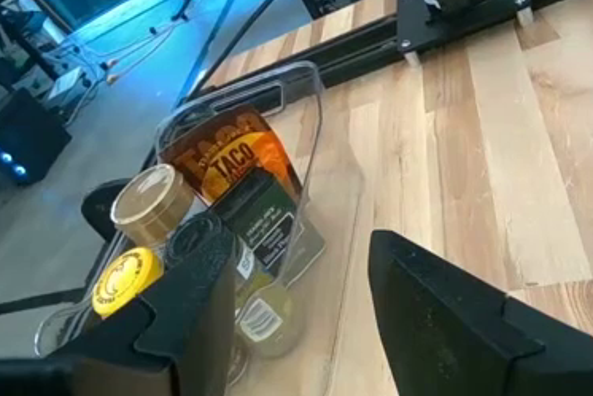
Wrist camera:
Of the gripper's right or left sides in the wrist camera view, which one has the yellow-capped bottle at (124, 279)? Answer: left
If the yellow-capped bottle at (124, 279) slid into the orange taco packet at (234, 161), which way would the orange taco packet at (234, 161) get knocked from the camera's view, right or left? Answer: right
If a loop walks image rows from top to bottom, which of the gold-lidded jar or the yellow-capped bottle at (124, 279) does it hit last? Answer: the yellow-capped bottle
Is the gold-lidded jar closer to the left or right edge of the photo? Answer: left
